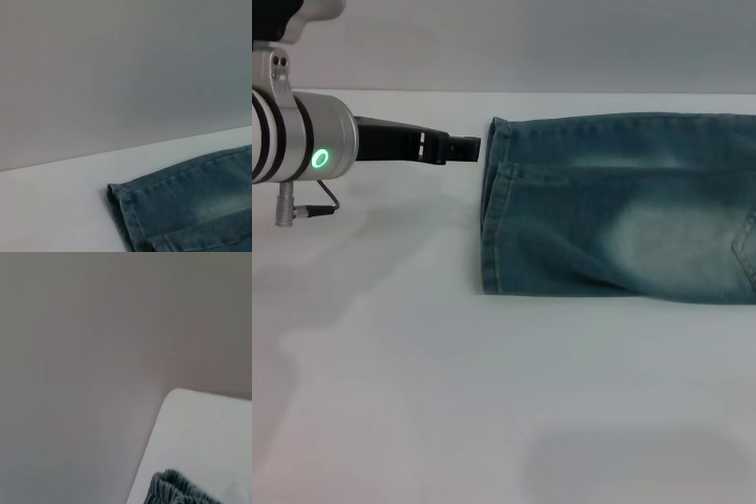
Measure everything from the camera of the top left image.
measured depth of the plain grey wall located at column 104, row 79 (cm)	32.9
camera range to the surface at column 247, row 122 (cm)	51.8
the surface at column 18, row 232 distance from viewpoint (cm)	30.3
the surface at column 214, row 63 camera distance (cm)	38.4
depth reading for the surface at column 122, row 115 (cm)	37.9
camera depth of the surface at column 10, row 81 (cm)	28.5
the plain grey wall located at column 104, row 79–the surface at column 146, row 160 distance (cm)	13.7
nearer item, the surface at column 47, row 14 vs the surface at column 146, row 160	surface at column 47, row 14
